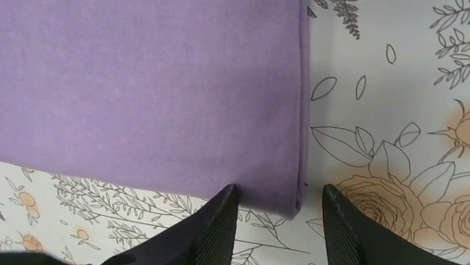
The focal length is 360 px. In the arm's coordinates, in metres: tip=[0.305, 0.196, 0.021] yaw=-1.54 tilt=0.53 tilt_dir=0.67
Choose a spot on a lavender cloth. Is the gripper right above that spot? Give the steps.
Lavender cloth: pixel (145, 40)
Going straight down, the gripper lands at: (283, 187)
Gap right in the picture ≈ -0.055 m
Gap up in the picture ≈ 0.058 m
Picture right, in the arm's axes = (cos(yaw), sin(yaw)) = (cos(-1.54), sin(-1.54)) = (0.031, -1.000)
Picture up, in the arm's axes = (-sin(yaw), cos(yaw)) = (1.000, 0.031)
Move = gap right · picture right + gap up · picture up = -0.055 · (0.031, -1.000) + 0.058 · (1.000, 0.031) = (0.056, 0.057) m
Target = tip + move = (0.305, 0.196) + (0.056, 0.057) = (0.361, 0.253) m
Length of the move = √(0.056² + 0.057²) = 0.080 m
Lined up (within 0.02 m)? 0.080 ≥ 0.02, so no
